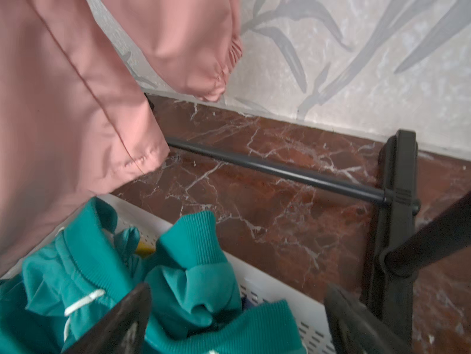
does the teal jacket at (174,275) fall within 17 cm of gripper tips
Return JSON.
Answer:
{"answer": true}
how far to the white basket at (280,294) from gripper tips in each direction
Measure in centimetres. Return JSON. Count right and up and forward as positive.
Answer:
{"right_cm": 3.2, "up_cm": -5.0, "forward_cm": 3.4}
